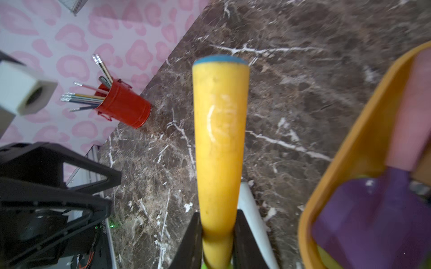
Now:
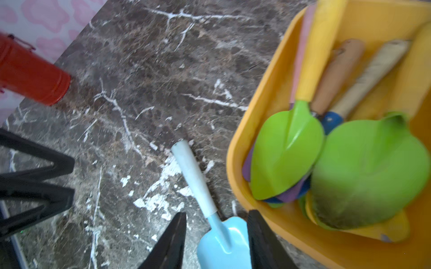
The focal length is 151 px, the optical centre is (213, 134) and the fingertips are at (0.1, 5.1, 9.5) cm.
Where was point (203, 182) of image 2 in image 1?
[264, 231]
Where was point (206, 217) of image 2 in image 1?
out of view
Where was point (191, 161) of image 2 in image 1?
[251, 205]
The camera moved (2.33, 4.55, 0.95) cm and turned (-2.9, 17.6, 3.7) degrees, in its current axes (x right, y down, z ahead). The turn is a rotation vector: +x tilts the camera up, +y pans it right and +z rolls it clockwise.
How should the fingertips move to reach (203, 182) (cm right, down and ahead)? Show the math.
Same point in image 1: (264, 231)
Lens distortion: small
Corrected for the turn = (264, 231) rotated by (2.9, -17.6, -3.7) degrees = (220, 214)
Disparity in y = 214 - 182 = 32 px
Pixels from centre = 214 - 134 = 80 px
Depth = (focal length * move down - pixels from centre * move ahead) / disparity = (151 * 4.55 - 80 * 0.95) / 32 = (687.05 - 76) / 32 = 611.05 / 32 = 19.1 cm
Right of the camera: about -1.2 cm
Down from the camera: about 5.6 cm
Offset = (right, down, depth) - fingertips = (-1.2, 5.6, 19.1) - (0.1, 5.1, 9.5) = (-1.3, 0.5, 9.6) cm
Would closing now pinch that exact spot? no
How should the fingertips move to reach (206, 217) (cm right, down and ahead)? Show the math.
Same point in image 1: out of view, so can't triangulate
Depth: about 18.9 cm
Right of the camera: about -0.9 cm
Down from the camera: about 9.7 cm
Offset = (right, down, depth) - fingertips = (-0.9, 9.7, 18.9) - (0.1, 5.1, 9.5) = (-1.0, 4.6, 9.4) cm
Would closing now pinch that exact spot? no
